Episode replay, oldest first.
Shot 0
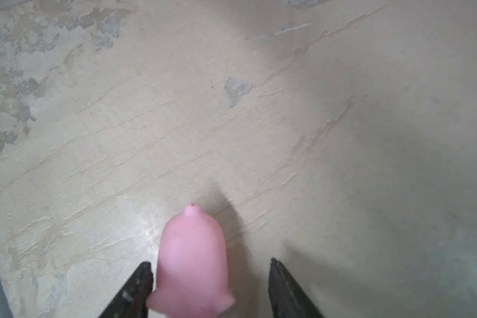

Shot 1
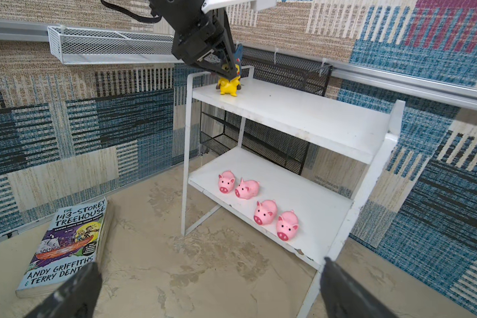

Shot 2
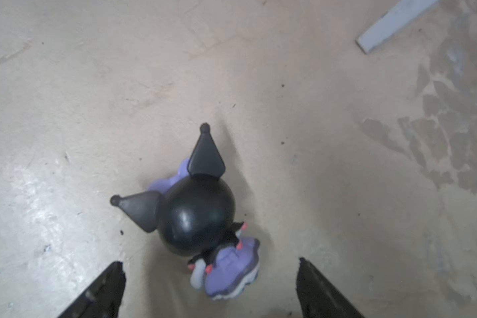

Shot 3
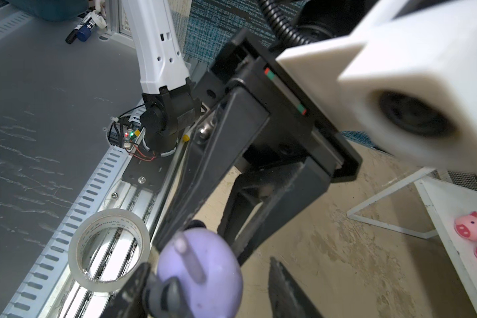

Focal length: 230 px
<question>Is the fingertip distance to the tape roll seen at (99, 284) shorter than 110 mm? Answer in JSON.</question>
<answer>{"estimate": false}</answer>
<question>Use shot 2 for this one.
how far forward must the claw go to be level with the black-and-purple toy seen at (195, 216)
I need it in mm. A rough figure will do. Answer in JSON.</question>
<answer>{"estimate_mm": 8}</answer>
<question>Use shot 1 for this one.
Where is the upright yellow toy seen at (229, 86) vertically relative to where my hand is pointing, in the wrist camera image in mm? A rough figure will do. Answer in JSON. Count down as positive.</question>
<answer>{"down_mm": -8}</answer>
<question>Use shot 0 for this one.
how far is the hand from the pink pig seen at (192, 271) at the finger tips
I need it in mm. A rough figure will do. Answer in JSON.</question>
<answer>{"estimate_mm": 8}</answer>
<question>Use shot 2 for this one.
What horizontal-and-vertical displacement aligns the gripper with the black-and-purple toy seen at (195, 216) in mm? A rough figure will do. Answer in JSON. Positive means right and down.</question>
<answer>{"right_mm": -5, "down_mm": -24}</answer>
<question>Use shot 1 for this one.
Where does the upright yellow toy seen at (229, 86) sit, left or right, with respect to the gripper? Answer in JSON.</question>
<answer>{"estimate": "right"}</answer>
